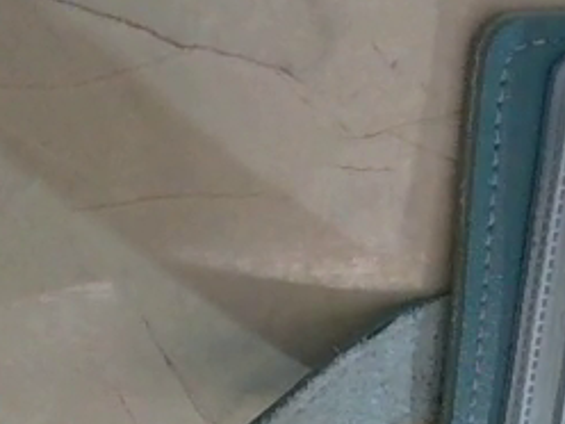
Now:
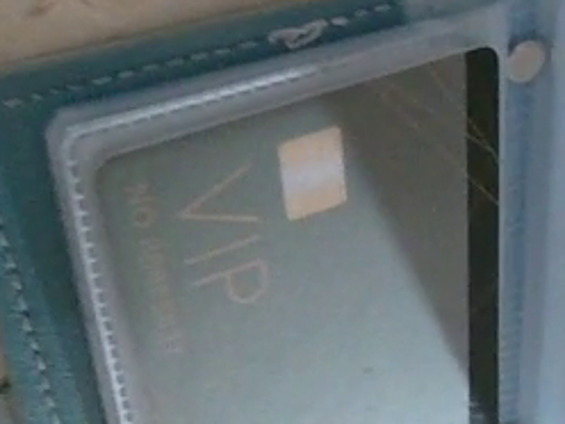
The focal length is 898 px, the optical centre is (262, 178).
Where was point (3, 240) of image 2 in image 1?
[495, 159]
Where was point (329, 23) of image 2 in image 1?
out of view
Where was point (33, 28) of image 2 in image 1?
out of view
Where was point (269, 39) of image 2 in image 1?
out of view
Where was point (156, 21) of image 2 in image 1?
out of view
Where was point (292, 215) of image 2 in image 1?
out of view
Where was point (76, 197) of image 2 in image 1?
out of view
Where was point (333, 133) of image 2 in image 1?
out of view
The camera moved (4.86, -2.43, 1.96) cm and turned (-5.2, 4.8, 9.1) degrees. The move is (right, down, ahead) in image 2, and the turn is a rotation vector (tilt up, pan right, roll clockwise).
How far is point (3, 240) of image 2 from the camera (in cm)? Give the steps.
Match in image 1: (495, 159)
Lens distortion: small
Without the rotation = (495, 159) rotated by (5.2, -4.8, -9.1) degrees = (406, 48)
Parallax in x = 406 - 3 = 403 px
Pixels from centre = 406 - 262 = 144 px
Depth = (focal length × move right - pixels from centre × move ahead) / parallax = (898 × 4.86 - 144 × 1.96) / 403 = (4364.28 - 282.24) / 403 = 4082.04 / 403 = 10.1 cm
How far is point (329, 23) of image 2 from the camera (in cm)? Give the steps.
Match in image 1: out of view, so can't triangulate
Depth ≈ 10.9 cm
